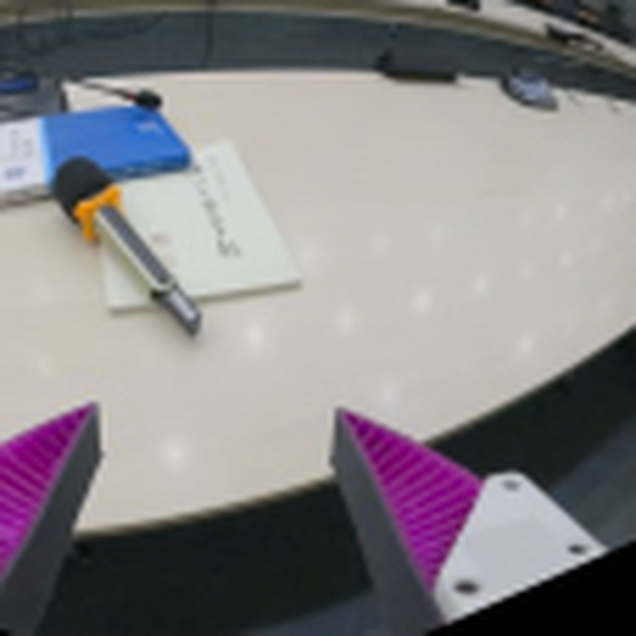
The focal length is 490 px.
As for the spot at (136, 343) and the sheet at (198, 237), the farther away is the sheet at (198, 237).
In this photo, of the white table at (432, 253) and the spot at (376, 114), the more distant one is the spot at (376, 114).
From the lens, the spot at (504, 465) is about 136 cm away.
In the real scene, the spot at (292, 298) and the white table at (432, 253) are separated by 22 cm, point to point.
The spot at (292, 298) and the spot at (627, 225) differ in depth, and the closer of them is the spot at (292, 298).
Seen from the camera, the spot at (265, 331) lies at a depth of 50 cm.
